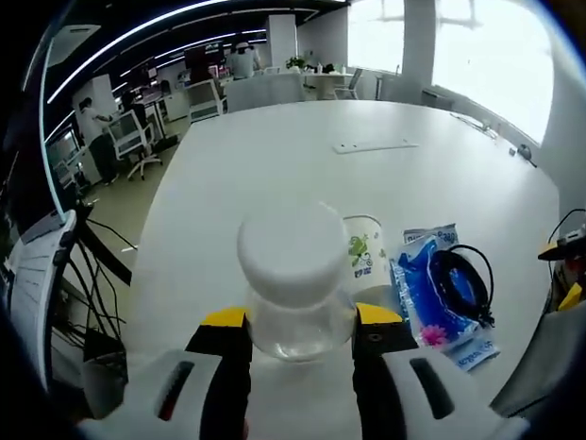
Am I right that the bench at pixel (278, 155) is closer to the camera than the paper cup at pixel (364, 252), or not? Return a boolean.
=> false
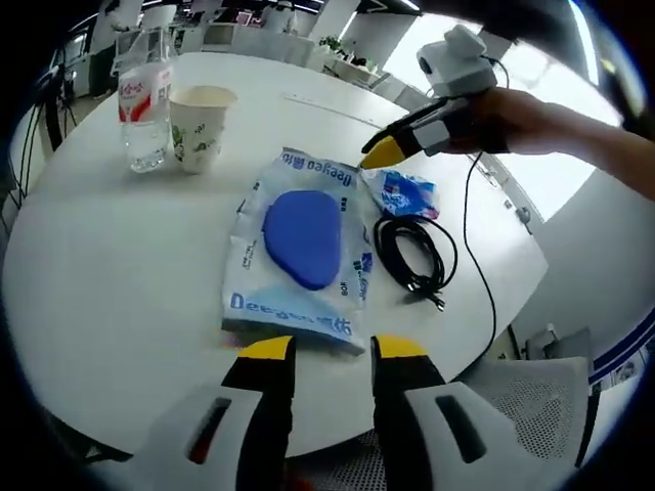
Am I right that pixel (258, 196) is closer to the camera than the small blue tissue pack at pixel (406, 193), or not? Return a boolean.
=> true
